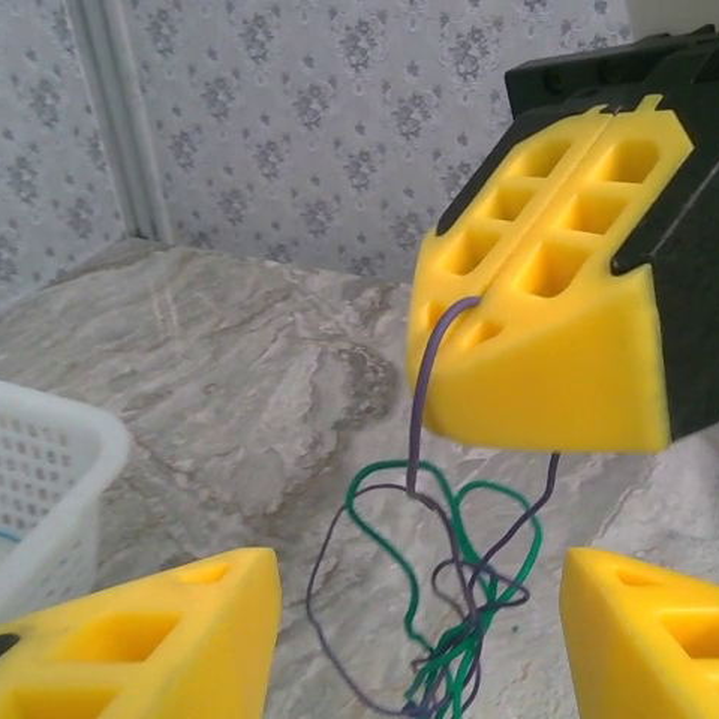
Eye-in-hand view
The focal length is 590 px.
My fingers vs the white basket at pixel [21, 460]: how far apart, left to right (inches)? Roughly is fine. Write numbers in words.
Nine inches to the left
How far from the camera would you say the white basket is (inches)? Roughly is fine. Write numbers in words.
Thirteen inches
